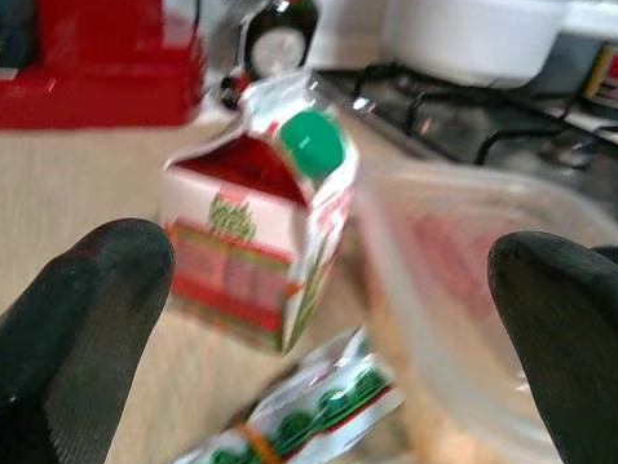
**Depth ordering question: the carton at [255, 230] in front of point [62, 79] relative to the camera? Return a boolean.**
true

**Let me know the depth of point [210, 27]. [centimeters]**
approx. 54.3 cm

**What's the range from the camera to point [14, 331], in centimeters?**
approx. 6.1 cm

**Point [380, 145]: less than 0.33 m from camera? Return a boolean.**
false

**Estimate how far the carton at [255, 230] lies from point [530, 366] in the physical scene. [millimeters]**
approx. 135 mm

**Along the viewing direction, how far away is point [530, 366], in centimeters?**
approx. 9.3 cm

